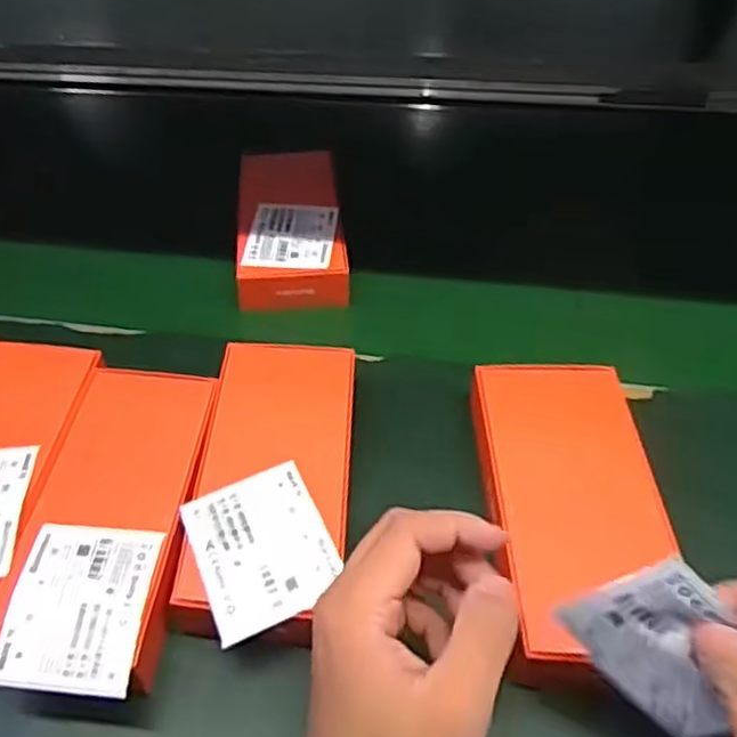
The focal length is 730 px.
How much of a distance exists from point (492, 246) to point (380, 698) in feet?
2.121

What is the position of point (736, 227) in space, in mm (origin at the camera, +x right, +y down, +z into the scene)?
(384, -154, 800)

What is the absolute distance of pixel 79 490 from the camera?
18.31 inches

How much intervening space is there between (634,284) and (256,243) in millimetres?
463

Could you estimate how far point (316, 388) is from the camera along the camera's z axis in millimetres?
489

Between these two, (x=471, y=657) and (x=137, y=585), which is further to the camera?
(x=137, y=585)

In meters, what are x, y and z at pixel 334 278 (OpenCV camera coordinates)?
(-0.028, -0.074, 0.585)

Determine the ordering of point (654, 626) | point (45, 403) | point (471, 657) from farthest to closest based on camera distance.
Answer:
point (45, 403) > point (654, 626) > point (471, 657)

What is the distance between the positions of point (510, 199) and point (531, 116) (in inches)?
3.82

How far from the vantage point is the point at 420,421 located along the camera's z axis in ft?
1.743

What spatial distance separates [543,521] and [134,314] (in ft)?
4.747

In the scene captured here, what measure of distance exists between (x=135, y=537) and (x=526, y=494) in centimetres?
22.5

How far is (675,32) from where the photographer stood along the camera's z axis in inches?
47.96

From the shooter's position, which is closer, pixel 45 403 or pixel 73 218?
pixel 45 403

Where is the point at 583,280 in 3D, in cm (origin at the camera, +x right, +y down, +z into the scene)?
(24.4, -10.7, 86.5)

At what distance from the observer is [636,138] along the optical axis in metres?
0.811

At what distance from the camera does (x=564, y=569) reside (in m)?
0.425

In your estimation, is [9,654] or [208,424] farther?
[208,424]

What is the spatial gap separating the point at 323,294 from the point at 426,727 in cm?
35.1

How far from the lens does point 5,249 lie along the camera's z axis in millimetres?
1272

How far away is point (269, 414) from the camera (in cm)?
48.0

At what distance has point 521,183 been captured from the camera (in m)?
0.851

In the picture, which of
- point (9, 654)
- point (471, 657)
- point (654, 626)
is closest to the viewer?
point (471, 657)
